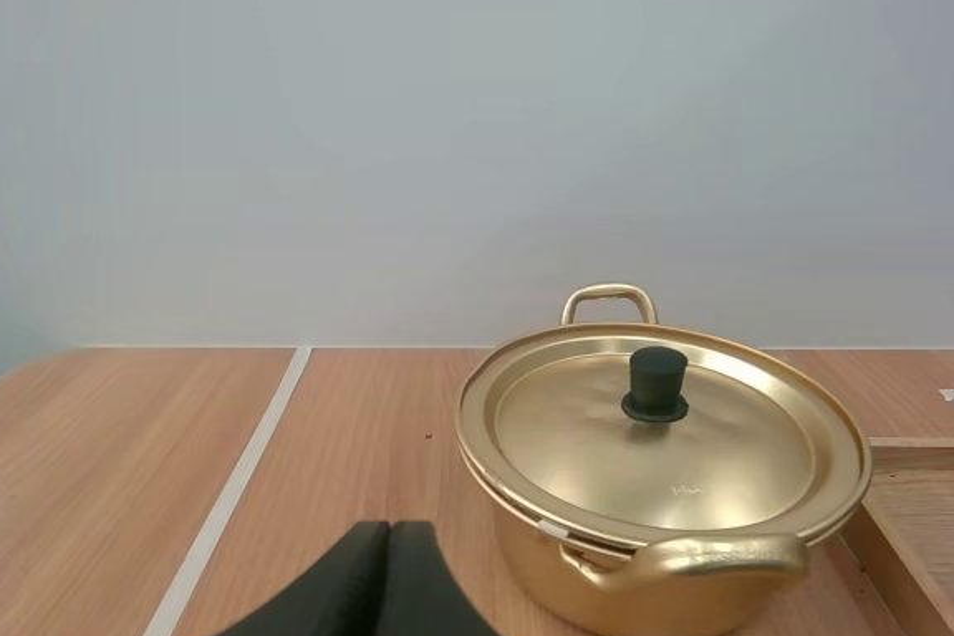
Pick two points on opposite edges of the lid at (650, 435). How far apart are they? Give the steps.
Actual size ≈ 16.9 cm
Edges: (489, 354), (835, 529)
Size in pixels = √((835 - 489)² + (529 - 354)²) = 388 px
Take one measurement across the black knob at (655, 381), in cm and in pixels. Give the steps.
Actual size ≈ 3.2 cm
Edges: (655, 346), (655, 421)
Size in pixels = 421 - 346 = 75 px
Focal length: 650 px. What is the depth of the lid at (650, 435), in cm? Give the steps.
Depth = focal length × actual size / size in pixels = 650 × 16.9 / 388 = 28.3 cm
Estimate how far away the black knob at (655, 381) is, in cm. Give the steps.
Depth = focal length × actual size / size in pixels = 650 × 3.2 / 75 = 27.7 cm
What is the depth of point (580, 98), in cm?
40.3
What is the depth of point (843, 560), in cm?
30.3
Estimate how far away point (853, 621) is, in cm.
27.2
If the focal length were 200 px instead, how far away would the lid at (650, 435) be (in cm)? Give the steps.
Depth = focal length × actual size / size in pixels = 200 × 16.9 / 388 = 8.7 cm
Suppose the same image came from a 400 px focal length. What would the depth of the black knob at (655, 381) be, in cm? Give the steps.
Depth = focal length × actual size / size in pixels = 400 × 3.2 / 75 = 17.1 cm
